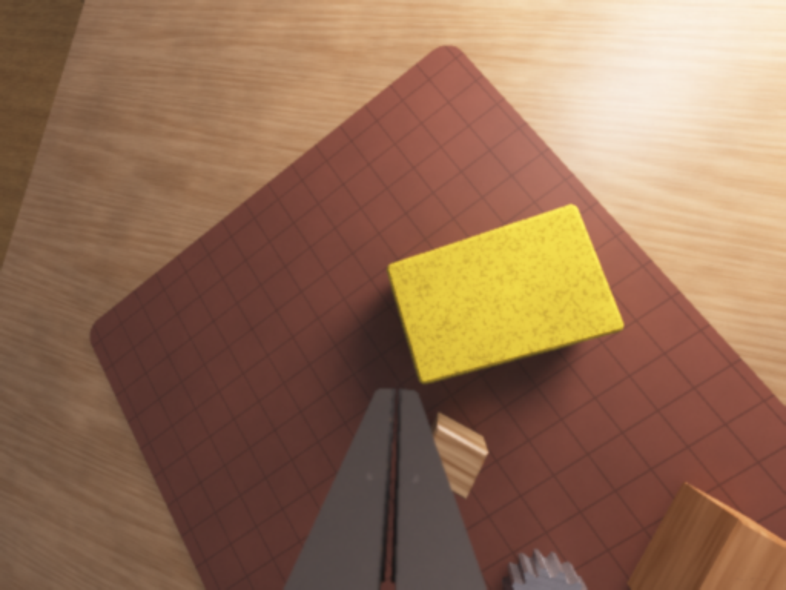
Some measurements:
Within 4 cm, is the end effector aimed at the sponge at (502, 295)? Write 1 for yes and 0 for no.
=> 0
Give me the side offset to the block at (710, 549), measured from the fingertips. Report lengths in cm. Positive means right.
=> 15.8
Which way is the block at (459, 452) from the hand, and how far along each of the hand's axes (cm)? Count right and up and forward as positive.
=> [3.6, -10.4, 5.8]
